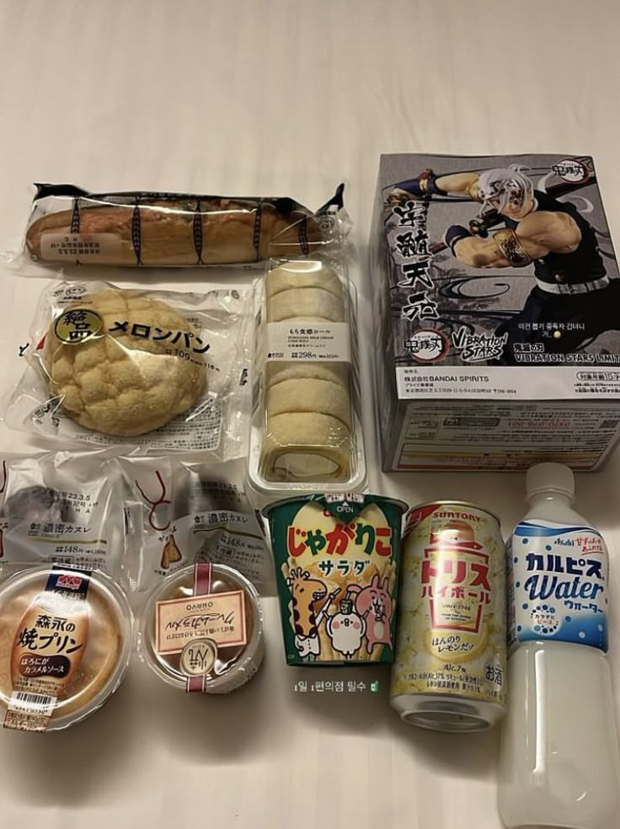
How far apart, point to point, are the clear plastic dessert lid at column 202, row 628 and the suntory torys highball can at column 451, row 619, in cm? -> Around 13.3 cm.
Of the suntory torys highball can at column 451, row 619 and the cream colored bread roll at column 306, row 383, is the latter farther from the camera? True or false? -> True.
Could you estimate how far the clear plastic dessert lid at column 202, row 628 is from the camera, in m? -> 0.621 m from the camera.
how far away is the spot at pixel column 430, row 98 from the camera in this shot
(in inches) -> Estimated at 37.6 in.
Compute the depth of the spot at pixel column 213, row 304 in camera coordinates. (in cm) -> Close to 81.1 cm.
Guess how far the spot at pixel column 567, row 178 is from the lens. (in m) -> The spot at pixel column 567, row 178 sits about 0.763 m away.
